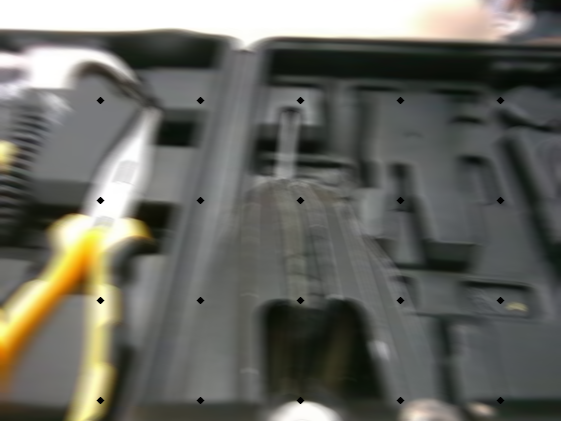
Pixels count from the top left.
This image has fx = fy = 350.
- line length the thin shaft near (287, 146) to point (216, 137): 3.6 cm
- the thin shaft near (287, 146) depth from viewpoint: 17.3 cm
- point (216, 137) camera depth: 16.6 cm
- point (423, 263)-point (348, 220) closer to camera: point (348, 220)
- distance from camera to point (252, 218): 7.0 cm
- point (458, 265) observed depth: 14.2 cm
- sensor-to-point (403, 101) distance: 19.0 cm
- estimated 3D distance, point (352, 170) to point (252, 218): 11.6 cm
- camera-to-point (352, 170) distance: 17.6 cm
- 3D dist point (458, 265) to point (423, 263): 1.4 cm
